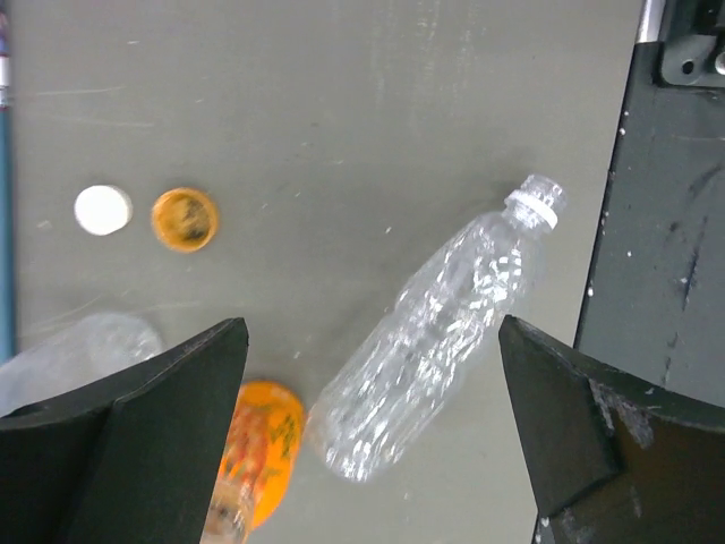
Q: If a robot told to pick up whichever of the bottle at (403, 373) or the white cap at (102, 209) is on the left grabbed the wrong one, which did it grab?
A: the bottle
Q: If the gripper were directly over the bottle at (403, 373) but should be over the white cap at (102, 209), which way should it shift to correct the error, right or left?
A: left
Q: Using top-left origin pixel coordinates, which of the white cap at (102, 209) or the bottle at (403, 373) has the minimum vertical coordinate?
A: the white cap
